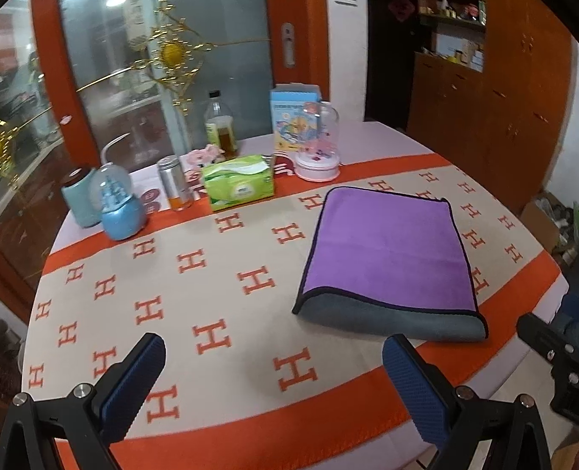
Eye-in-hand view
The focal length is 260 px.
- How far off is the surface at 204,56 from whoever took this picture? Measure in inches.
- roughly 24.2 in
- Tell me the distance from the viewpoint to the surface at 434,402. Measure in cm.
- roughly 6.3 cm
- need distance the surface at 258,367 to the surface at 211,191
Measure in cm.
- roughly 33.1 cm
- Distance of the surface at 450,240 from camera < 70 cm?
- yes
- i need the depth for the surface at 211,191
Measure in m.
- roughly 0.478 m
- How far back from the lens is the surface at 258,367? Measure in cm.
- roughly 28.5 cm
